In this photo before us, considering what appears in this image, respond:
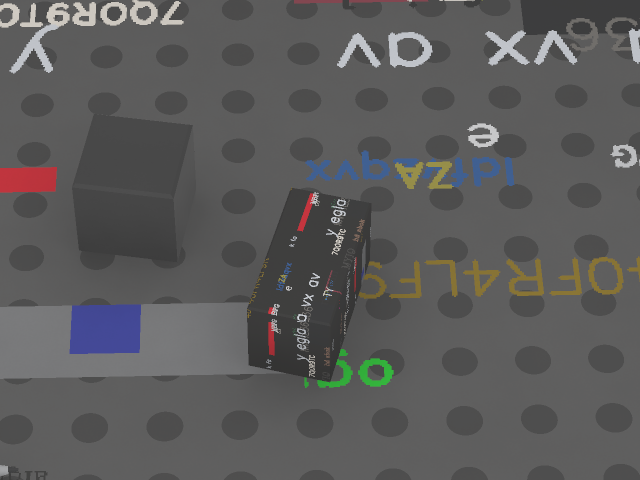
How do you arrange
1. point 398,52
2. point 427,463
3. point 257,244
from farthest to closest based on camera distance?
point 398,52 → point 257,244 → point 427,463

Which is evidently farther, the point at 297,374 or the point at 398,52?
the point at 398,52

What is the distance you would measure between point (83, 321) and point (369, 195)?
0.142m

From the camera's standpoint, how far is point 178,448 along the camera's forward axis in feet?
3.197

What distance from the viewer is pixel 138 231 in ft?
3.367

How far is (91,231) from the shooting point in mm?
1031

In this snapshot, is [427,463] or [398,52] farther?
[398,52]

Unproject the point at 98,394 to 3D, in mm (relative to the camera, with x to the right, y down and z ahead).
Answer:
(-92, 64, 992)

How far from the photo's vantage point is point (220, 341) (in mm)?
1011

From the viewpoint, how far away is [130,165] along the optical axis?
1.018 metres

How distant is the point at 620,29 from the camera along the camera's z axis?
1135mm

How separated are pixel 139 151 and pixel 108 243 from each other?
1.72 inches

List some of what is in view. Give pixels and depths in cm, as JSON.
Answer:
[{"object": "block", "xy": [134, 187], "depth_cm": 100.9}]

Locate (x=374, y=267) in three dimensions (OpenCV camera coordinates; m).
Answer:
(0.024, 0.012, 1.038)

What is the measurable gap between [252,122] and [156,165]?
0.292 feet

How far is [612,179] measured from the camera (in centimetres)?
107.2

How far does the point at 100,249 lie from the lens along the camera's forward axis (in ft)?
3.409

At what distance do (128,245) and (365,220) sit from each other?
4.19 inches
